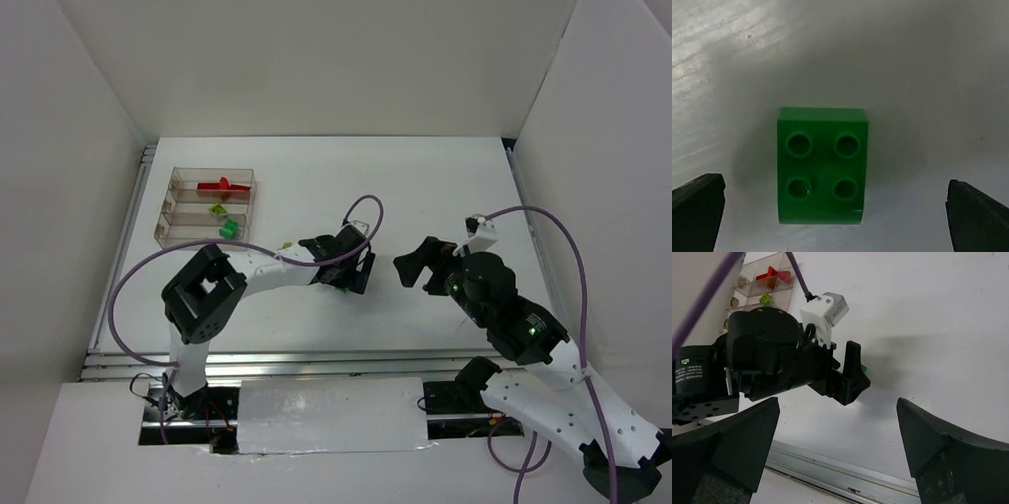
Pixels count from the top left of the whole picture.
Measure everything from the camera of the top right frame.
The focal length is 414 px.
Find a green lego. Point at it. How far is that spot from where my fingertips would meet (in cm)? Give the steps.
Where the fingertips would meet: at (832, 187), depth ≈ 14.9 cm
Green lego: at (821, 166), depth ≈ 14.4 cm
Forward = object depth - fingertip depth = 14.4 - 14.9 = -0.5 cm
Right of the fingertips ≈ -0.4 cm
Down from the fingertips ≈ -0.8 cm
Total distance = √(forward² + right² + down²) = √((-0.5)² + (-0.4)² + (-0.8)²) = 1.0 cm
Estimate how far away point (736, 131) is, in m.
0.157
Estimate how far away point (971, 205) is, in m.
0.118
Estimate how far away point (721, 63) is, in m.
0.149
